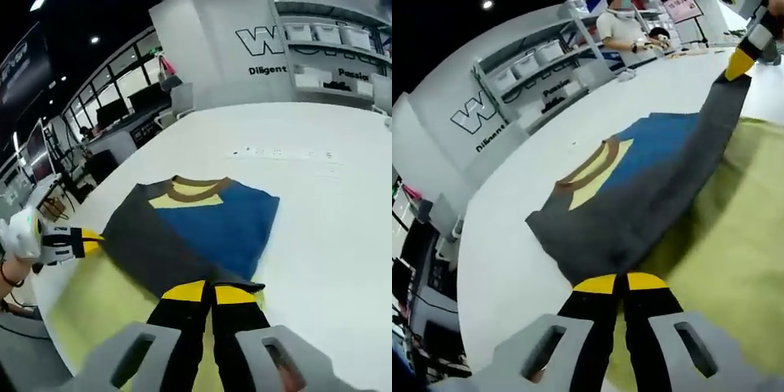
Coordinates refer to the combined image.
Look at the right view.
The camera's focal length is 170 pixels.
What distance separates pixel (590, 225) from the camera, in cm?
17.6cm
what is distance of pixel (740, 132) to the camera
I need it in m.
0.152m
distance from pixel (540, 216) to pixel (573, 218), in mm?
67mm
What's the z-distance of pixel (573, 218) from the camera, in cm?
20.2cm
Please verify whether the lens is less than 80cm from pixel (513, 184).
yes
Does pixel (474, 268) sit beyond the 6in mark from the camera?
yes
